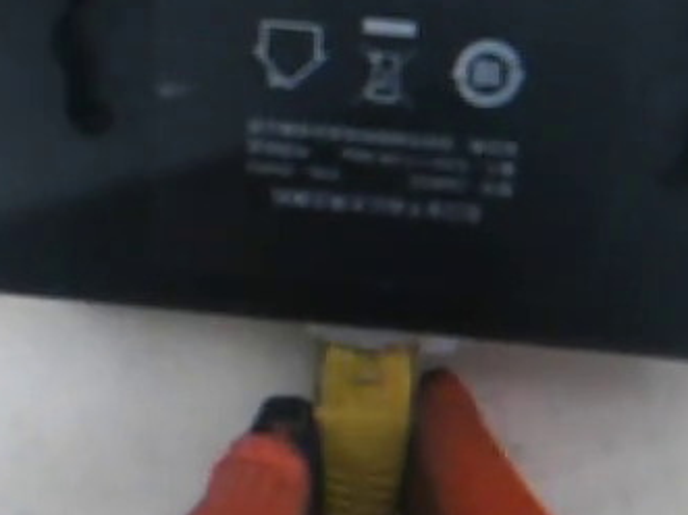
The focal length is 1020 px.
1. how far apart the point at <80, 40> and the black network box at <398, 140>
Approximately 1.2 in
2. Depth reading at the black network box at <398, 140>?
Approximately 3.6 in
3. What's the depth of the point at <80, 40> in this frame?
Approximately 3.6 in
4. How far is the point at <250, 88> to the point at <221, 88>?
Approximately 0.1 in
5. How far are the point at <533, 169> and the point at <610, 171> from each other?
Approximately 0.3 in
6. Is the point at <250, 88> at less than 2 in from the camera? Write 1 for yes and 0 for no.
0
